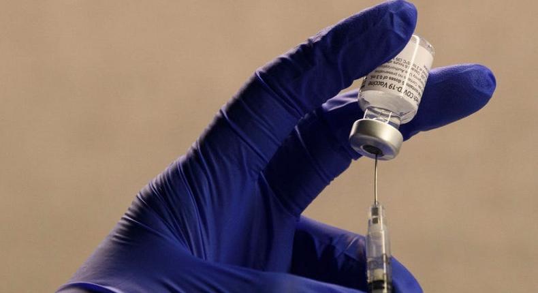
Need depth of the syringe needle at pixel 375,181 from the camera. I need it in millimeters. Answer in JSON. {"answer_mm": 308}
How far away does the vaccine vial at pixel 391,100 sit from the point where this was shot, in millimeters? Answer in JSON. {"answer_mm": 309}
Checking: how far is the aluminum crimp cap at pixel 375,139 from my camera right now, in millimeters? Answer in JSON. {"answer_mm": 305}
